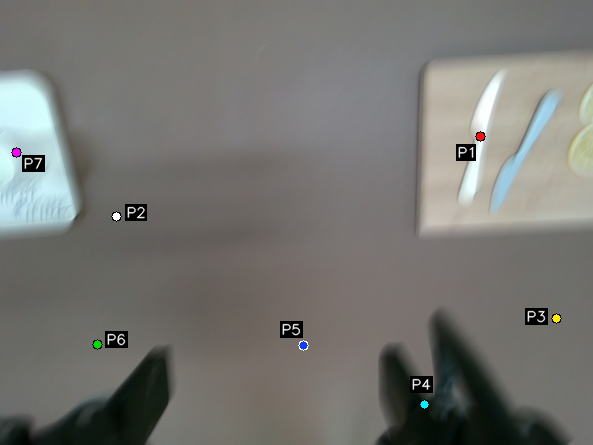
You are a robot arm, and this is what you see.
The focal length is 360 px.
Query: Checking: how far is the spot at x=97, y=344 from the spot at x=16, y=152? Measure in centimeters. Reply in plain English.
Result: A string stretched from the spot at x=97, y=344 to the spot at x=16, y=152 would measure 33.7 cm.
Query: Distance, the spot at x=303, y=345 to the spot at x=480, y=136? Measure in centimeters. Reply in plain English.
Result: The straight-line distance between the spot at x=303, y=345 and the spot at x=480, y=136 is 42.7 cm.
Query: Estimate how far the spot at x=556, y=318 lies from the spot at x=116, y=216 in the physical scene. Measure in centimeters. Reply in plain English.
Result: The real-world distance between the spot at x=116, y=216 and the spot at x=556, y=318 is approximately 73.4 cm.
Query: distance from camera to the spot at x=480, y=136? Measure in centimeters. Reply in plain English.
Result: The z-distance from the camera to the spot at x=480, y=136 is 50.8 cm.
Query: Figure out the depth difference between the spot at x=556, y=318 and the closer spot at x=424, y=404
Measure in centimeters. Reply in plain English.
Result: Behind the spot at x=424, y=404, at a greater camera distance, sits the spot at x=556, y=318, by 48.6 cm.
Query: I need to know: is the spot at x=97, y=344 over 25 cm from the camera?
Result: Yes
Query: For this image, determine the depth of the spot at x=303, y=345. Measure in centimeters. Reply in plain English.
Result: The camera's distance to the spot at x=303, y=345 comes out to 60.8 cm.
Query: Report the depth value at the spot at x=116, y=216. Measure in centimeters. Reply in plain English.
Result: The camera is separated from the spot at x=116, y=216 by 55.6 cm.
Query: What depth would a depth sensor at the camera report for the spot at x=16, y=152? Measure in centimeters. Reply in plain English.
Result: The camera's distance to the spot at x=16, y=152 comes out to 45.9 cm.
